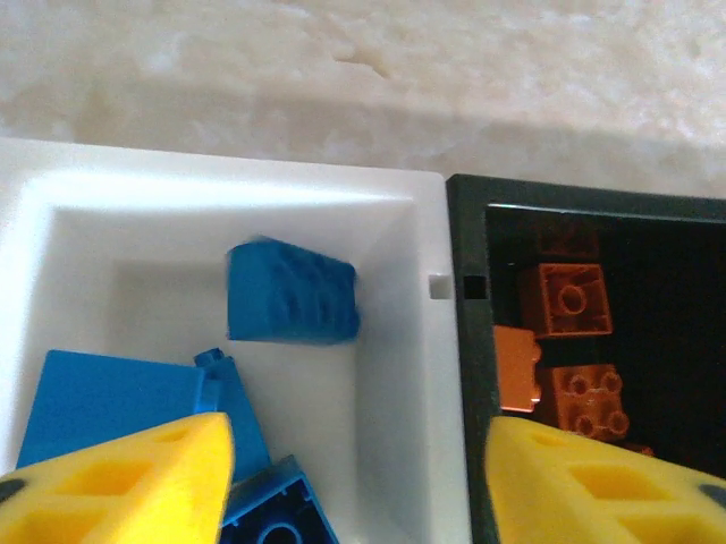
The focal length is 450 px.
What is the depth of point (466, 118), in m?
0.235
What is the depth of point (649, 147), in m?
0.259
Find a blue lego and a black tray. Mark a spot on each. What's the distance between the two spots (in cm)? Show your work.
Blue lego: at (293, 292), depth ~ 15.0 cm
Black tray: at (467, 340), depth ~ 12.1 cm
Offset across the image ~ 5.3 cm
Depth offset = 15.0 - 12.1 = 2.9 cm
Straight-line distance = sqrt(offset across the image**2 + depth offset**2) = sqrt(5.3**2 + 2.9**2) = 6.0 cm
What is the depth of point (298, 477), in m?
0.137
